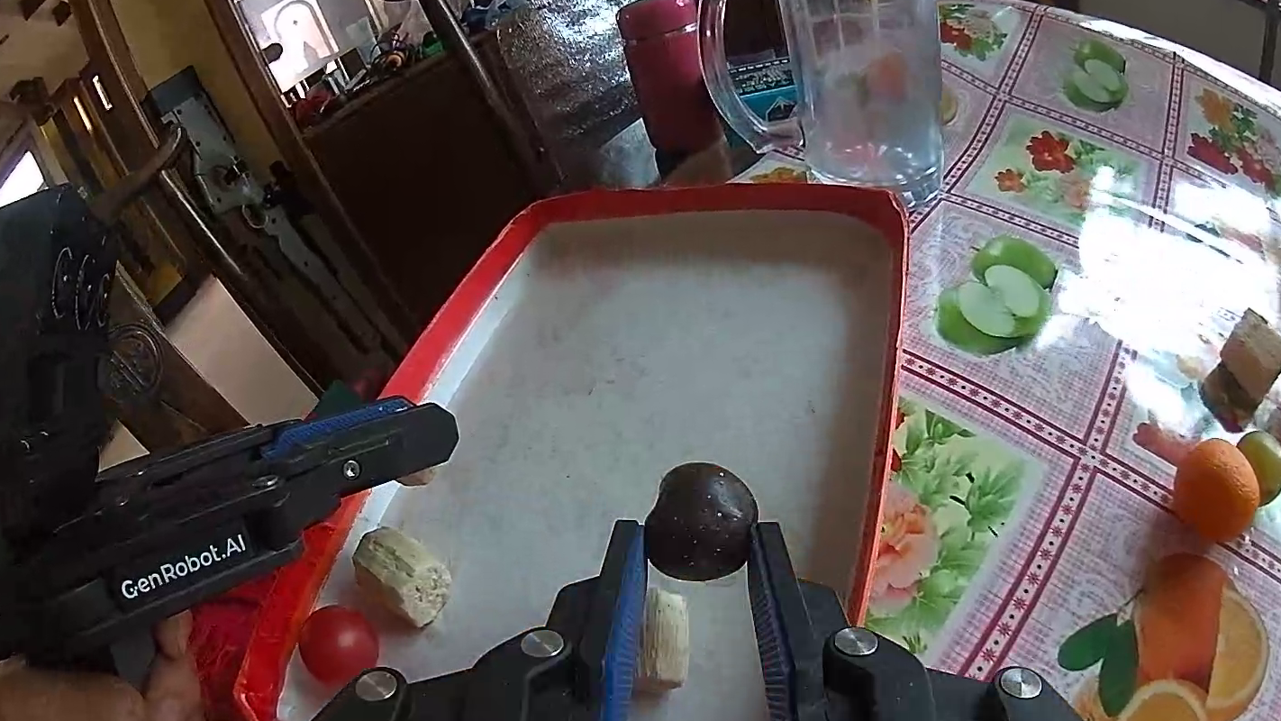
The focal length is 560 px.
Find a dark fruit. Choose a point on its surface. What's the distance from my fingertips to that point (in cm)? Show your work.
Where the fingertips would meet: pixel (696, 546), depth ≈ 12.9 cm
Dark fruit: pixel (701, 520), depth ≈ 11.8 cm
Ahead = object depth - fingertip depth = 11.8 - 12.9 = -1.1 cm
Right of the fingertips ≈ 0.1 cm
Down from the fingertips ≈ -0.9 cm
Straight-line distance = √(ahead² + right² + down²) = √((-1.1)² + 0.1² + (-0.9)²) = 1.4 cm
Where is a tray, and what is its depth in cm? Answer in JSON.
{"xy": [625, 337], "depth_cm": 24.7}
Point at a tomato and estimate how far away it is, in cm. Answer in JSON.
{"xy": [335, 642], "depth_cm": 15.1}
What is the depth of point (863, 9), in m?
0.194
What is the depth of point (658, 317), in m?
0.251
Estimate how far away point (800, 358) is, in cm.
21.6
